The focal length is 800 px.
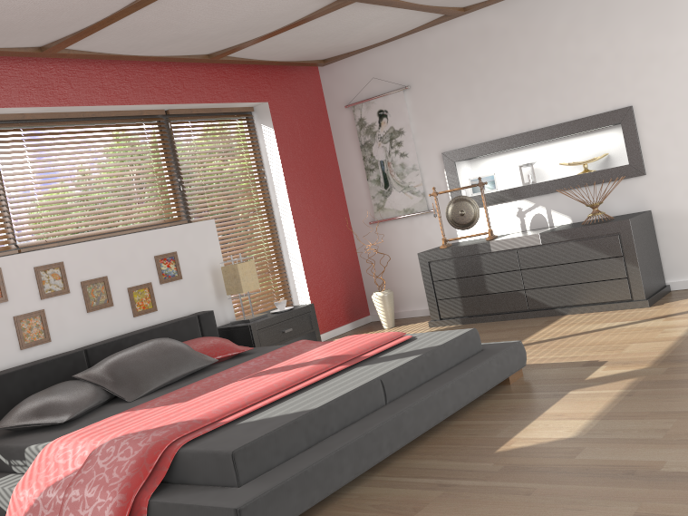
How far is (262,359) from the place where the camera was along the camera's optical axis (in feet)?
14.4

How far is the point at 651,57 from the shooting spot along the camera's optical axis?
5.70 m

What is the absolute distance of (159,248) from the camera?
555 centimetres

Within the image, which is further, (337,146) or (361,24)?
(337,146)

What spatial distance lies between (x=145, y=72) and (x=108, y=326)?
191 centimetres

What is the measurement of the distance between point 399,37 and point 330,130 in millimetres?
1206

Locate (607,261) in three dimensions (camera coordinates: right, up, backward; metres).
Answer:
(1.81, -0.02, -5.56)

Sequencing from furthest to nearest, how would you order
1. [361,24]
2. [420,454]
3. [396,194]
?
[396,194] → [361,24] → [420,454]

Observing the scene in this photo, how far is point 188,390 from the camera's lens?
395 cm

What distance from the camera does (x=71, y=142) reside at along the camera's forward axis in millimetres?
5430

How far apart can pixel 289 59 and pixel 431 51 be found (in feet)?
3.91

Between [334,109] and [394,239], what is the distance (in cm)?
133

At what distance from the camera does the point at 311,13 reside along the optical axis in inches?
208

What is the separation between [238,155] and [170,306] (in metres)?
1.74

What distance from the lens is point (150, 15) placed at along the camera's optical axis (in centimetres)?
449

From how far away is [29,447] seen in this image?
11.7 feet

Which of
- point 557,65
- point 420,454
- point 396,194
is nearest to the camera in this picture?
point 420,454

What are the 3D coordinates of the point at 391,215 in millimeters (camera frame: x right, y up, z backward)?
(421, 382, -7197)

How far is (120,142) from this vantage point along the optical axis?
583cm

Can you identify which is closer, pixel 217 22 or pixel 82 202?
pixel 217 22

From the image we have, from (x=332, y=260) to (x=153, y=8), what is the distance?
327 cm

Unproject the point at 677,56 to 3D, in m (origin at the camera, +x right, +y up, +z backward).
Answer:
(2.32, 1.40, -5.60)

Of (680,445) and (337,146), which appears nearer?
(680,445)
